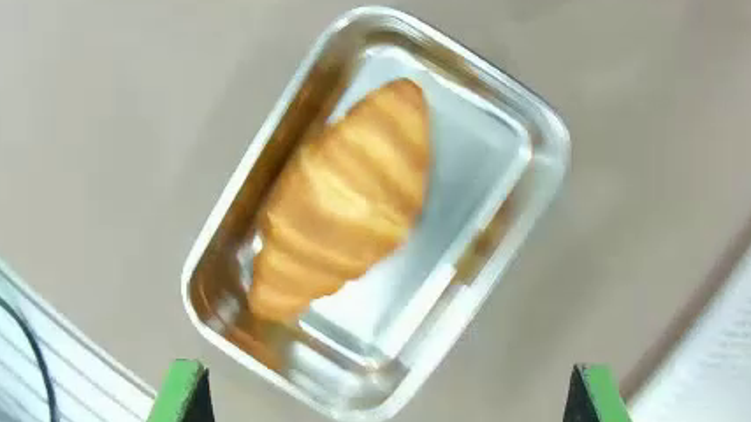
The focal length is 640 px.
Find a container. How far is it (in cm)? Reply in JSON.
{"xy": [368, 343], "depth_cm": 35.0}
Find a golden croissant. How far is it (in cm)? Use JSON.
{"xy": [345, 203], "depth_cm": 29.9}
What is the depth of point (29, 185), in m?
0.366
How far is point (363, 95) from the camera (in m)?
0.333
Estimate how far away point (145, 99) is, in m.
0.351
